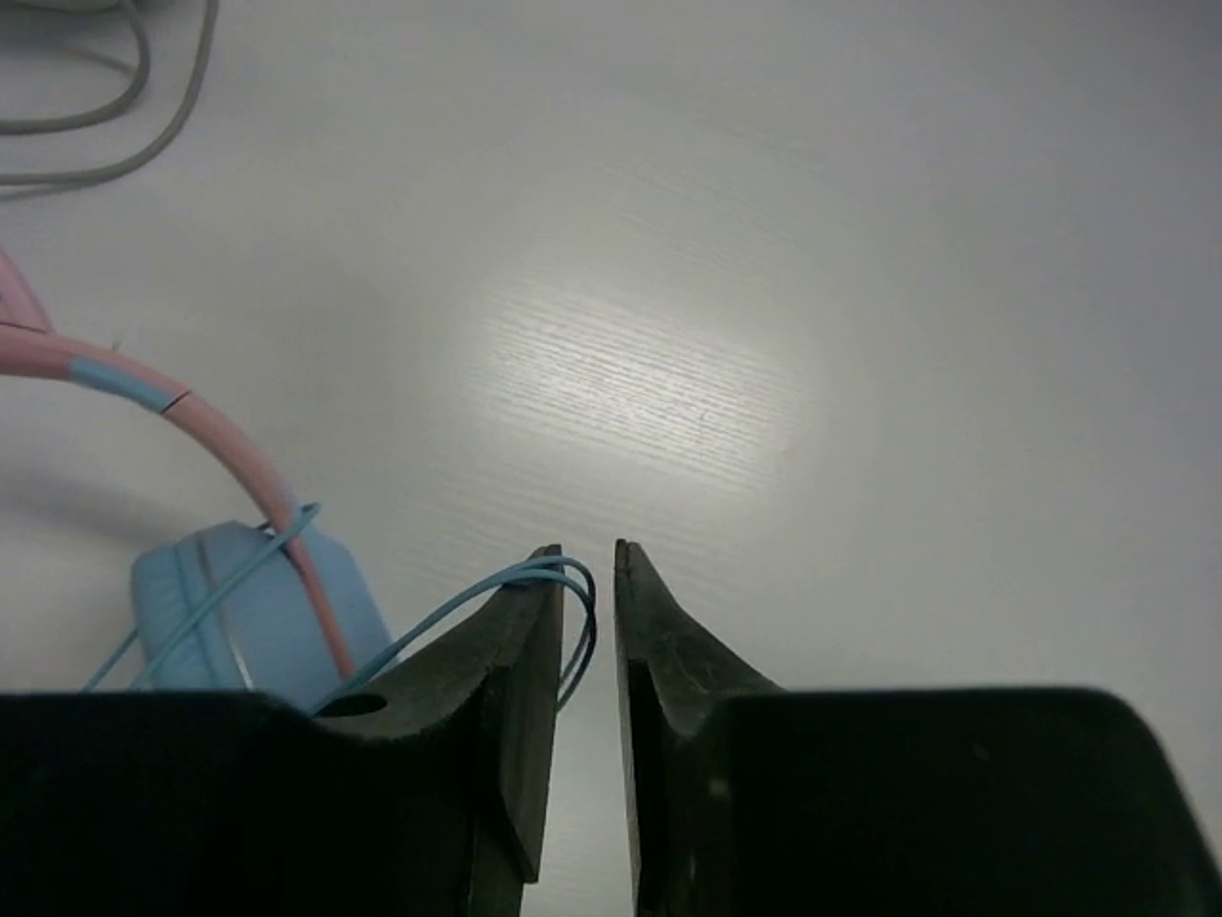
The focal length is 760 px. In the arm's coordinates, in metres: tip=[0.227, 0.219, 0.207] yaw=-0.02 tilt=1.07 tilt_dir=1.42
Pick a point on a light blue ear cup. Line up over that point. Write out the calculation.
Light blue ear cup: pixel (260, 640)
Spot straight below the gripper: (505, 585)
Offset right in the picture ≈ -0.068 m
Offset up in the picture ≈ -0.016 m
Picture right, in the arm's axes = (cos(yaw), sin(yaw)) = (cos(-0.02), sin(-0.02)) = (1.000, -0.020)
Picture up, in the arm's axes = (-sin(yaw), cos(yaw)) = (0.020, 1.000)
Move = offset right * picture right + offset up * picture up = -0.068 * (1.000, -0.020) + (-0.016) * (0.020, 1.000) = (-0.068, -0.015) m
Target = tip + move = (0.227, 0.219) + (-0.068, -0.015) = (0.159, 0.204) m
Length of the move = sqrt((-0.068)^2 + (-0.015)^2) = 0.070 m
Lined up to begin with (within 0.02 m)? 0.070 >= 0.02, so no
